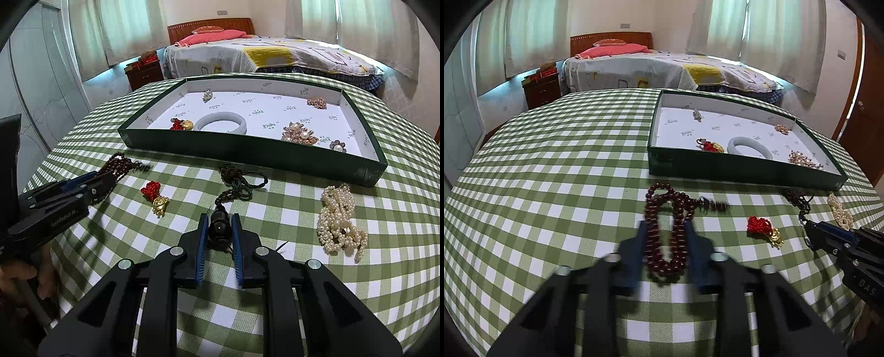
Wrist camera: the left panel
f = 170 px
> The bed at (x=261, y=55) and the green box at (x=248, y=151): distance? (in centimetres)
55.1 centimetres.
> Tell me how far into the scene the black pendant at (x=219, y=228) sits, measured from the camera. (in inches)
4.4 inches.
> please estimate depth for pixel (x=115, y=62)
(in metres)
1.558 metres.
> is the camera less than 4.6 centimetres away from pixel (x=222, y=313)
No.
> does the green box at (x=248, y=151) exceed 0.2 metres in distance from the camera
No.
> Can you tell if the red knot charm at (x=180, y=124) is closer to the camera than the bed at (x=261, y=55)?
Yes.
